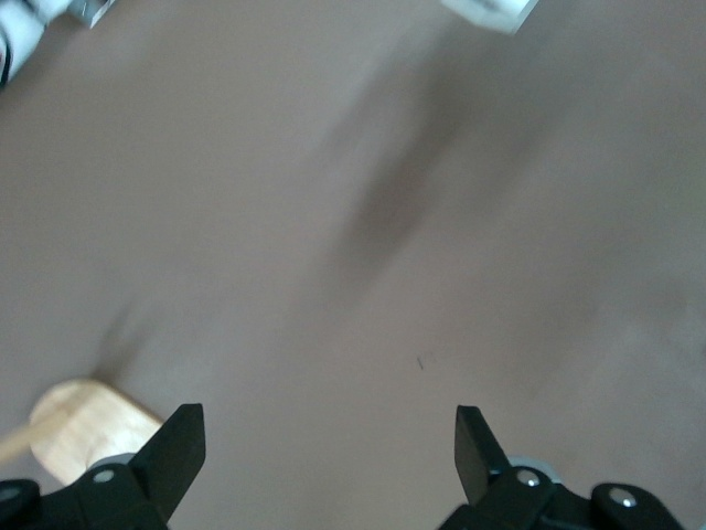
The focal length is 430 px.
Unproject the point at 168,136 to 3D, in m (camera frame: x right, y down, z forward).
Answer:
(-0.260, -0.184, 0.587)

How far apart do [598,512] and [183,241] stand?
0.584 meters

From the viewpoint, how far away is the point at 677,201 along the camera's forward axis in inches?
25.63

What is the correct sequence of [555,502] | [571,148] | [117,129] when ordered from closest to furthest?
[555,502] < [117,129] < [571,148]

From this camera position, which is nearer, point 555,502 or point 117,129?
point 555,502

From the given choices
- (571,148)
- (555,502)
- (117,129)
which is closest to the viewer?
(555,502)

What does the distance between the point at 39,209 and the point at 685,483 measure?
3.376 feet

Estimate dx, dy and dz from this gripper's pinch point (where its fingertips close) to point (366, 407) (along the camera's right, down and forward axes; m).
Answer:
(0.025, 0.137, 0.451)

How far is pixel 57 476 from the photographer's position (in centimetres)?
57.1

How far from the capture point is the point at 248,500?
23.72 inches

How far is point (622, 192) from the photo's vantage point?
2.111 ft

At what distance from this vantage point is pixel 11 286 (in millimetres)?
572

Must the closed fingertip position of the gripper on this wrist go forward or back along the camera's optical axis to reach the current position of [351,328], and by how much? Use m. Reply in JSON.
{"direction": "forward", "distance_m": 0.448}

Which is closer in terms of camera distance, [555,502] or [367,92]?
[555,502]

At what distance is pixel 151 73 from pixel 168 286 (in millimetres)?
294

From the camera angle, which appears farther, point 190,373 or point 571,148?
point 571,148

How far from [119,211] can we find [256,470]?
0.409 meters

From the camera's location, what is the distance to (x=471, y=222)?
0.625 metres

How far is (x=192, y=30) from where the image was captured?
1.930 ft

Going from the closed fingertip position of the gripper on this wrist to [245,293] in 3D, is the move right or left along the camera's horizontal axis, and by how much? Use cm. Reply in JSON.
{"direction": "left", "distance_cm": 14.5}

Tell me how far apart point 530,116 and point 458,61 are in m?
0.134

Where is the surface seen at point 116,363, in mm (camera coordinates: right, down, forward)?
(-331, 130, 585)

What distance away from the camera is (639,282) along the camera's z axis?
647 millimetres

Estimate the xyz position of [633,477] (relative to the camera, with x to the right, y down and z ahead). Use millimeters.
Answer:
(425, 318, 650)

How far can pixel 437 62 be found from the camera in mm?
618

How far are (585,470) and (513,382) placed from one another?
0.180 m

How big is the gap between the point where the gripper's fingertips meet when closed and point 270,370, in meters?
0.460
